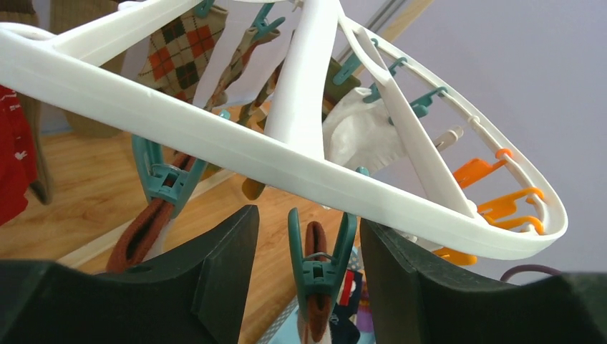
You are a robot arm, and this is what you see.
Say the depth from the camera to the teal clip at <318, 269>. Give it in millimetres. I'd say 133 millimetres.
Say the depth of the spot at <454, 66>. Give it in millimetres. I'd say 766 millimetres.
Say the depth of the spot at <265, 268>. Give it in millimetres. I'd say 613 millimetres.
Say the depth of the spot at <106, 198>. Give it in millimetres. I'd say 506 millimetres.
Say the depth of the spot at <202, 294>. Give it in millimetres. I'd say 75 millimetres.
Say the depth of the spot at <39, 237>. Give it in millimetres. I'd say 431 millimetres.
